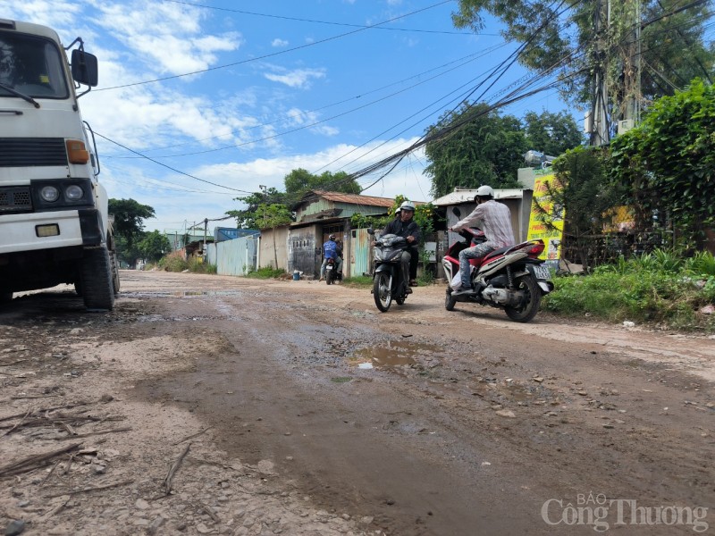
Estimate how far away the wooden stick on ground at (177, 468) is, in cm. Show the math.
Edges: (189, 443), (165, 494)
Actual size ≈ 22.6 cm
Size in pixels = √((189 - 165)² + (494 - 443)²) = 56 px
Focal length ≈ 480 px
Distance from the camera = focal length · actual size / size in pixels = 480 · 22.6 / 56 = 193.7 cm
